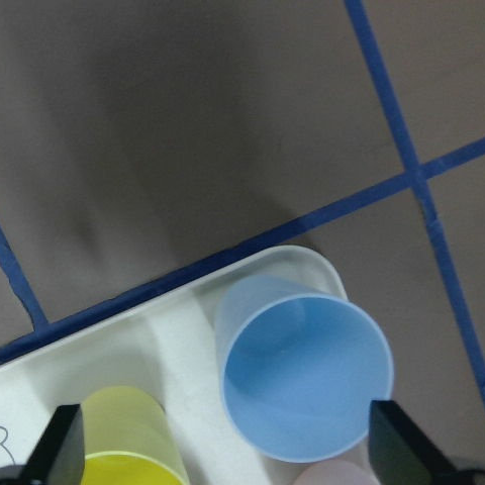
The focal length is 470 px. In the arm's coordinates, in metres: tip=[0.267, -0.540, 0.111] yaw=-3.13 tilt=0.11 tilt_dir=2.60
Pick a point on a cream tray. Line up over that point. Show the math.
Cream tray: at (165, 334)
Where the gripper would land: (191, 315)
Error right in the image: about -0.015 m
Error up in the image: about -0.011 m
Image right, in the arm's axes = (cos(yaw), sin(yaw)) = (cos(-3.13), sin(-3.13)) = (-1.000, -0.012)
Image up, in the arm's axes = (-sin(yaw), cos(yaw)) = (0.012, -1.000)
Move = error right * image right + error up * image up = -0.015 * (-1.000, -0.012) + (-0.011) * (0.012, -1.000) = (0.015, 0.011) m
Target = tip + move = (0.267, -0.540) + (0.015, 0.011) = (0.282, -0.529) m
Length of the move = sqrt(0.015^2 + 0.011^2) = 0.019 m
Lined up before the move (within 0.02 m)? 0.019 < 0.02, so yes
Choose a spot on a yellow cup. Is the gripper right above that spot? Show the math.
Yellow cup: at (125, 440)
Where the gripper would land: (191, 315)
Error right in the image: about -0.035 m
Error up in the image: about -0.035 m
Image right, in the arm's axes = (cos(yaw), sin(yaw)) = (cos(-3.13), sin(-3.13)) = (-1.000, -0.012)
Image up, in the arm's axes = (-sin(yaw), cos(yaw)) = (0.012, -1.000)
Move = error right * image right + error up * image up = -0.035 * (-1.000, -0.012) + (-0.035) * (0.012, -1.000) = (0.035, 0.035) m
Target = tip + move = (0.267, -0.540) + (0.035, 0.035) = (0.302, -0.505) m
Length of the move = sqrt(0.035^2 + 0.035^2) = 0.049 m
Lined up (within 0.02 m)? 0.049 >= 0.02, so no
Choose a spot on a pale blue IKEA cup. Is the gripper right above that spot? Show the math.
Pale blue IKEA cup: at (305, 375)
Where the gripper would land: (191, 315)
Error right in the image: about 0.058 m
Error up in the image: about -0.027 m
Image right, in the arm's axes = (cos(yaw), sin(yaw)) = (cos(-3.13), sin(-3.13)) = (-1.000, -0.012)
Image up, in the arm's axes = (-sin(yaw), cos(yaw)) = (0.012, -1.000)
Move = error right * image right + error up * image up = 0.058 * (-1.000, -0.012) + (-0.027) * (0.012, -1.000) = (-0.058, 0.026) m
Target = tip + move = (0.267, -0.540) + (-0.058, 0.026) = (0.209, -0.514) m
Length of the move = sqrt((-0.058)^2 + 0.026^2) = 0.064 m
Lined up (within 0.02 m)? 0.064 >= 0.02, so no
